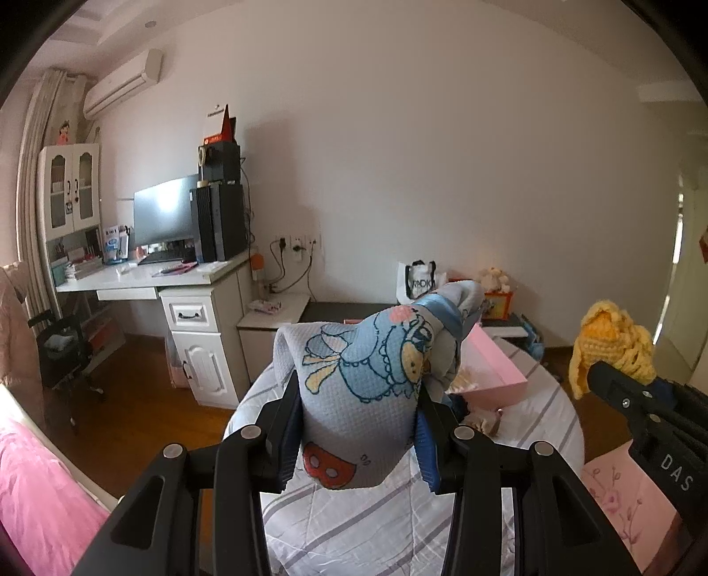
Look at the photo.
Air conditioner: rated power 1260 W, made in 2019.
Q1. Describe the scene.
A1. A gripper holds up a patterned cloth in a room with pale walls and a wooden-looking floor. Behind it are a table with a striped cover and a desk with a computer. An air conditioner is mounted high on the wall.

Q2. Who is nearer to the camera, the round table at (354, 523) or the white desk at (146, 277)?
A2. round table

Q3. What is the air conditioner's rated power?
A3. The air conditioner's rated power is 1260 W.

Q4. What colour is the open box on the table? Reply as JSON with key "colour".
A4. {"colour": "pink"}

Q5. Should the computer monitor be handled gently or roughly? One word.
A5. Gently

